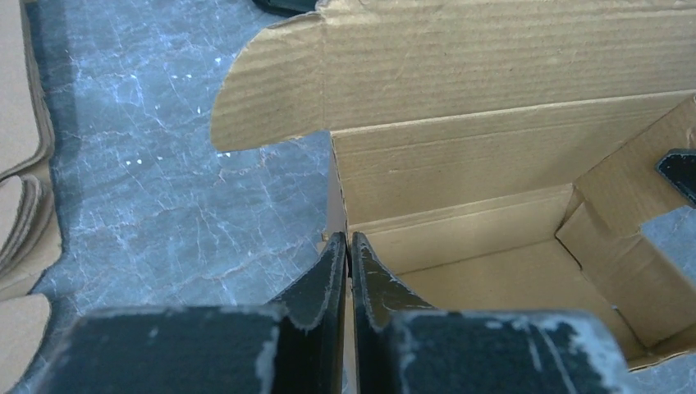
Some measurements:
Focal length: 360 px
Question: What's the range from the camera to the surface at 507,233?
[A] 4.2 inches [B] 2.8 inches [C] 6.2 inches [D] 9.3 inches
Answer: D

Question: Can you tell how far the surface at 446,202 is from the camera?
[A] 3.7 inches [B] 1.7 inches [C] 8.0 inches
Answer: C

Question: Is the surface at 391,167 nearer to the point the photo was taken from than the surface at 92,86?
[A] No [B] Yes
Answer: B

